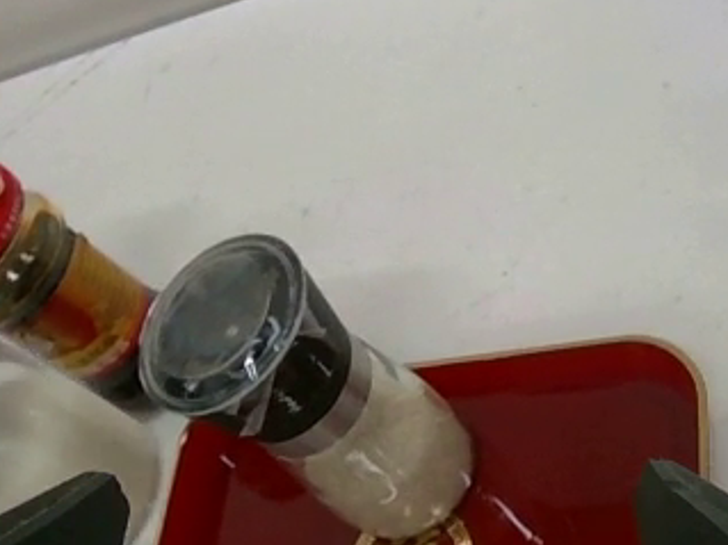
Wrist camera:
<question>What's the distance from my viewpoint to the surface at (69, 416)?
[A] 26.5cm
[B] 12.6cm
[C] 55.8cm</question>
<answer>A</answer>
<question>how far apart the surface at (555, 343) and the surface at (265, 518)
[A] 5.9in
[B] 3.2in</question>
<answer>A</answer>
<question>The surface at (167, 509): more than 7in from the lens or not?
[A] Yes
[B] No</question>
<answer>A</answer>
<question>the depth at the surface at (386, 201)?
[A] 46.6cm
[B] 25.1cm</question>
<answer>A</answer>
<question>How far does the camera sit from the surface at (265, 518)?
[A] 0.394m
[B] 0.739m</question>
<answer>A</answer>
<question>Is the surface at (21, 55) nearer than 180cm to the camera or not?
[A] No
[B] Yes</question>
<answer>B</answer>
